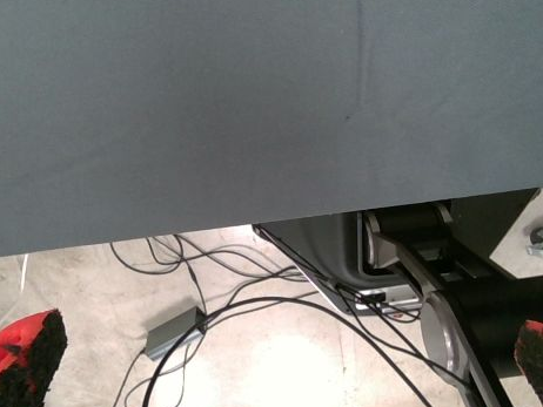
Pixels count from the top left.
The point at [106, 171] sits 11 in from the camera.
Weighing the point at [467, 51] against the point at [316, 339] for camera distance, the nearer is the point at [467, 51].
The point at [371, 292] has a depth from the camera of 39 in.
